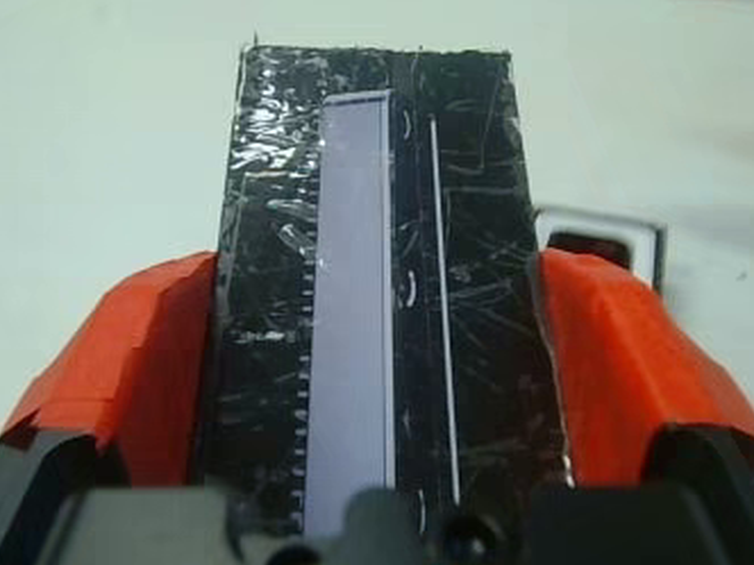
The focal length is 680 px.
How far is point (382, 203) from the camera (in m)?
0.12
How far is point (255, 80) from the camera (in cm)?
14.1
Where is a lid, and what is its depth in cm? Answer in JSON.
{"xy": [378, 291], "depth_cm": 11.5}
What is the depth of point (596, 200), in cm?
29.4
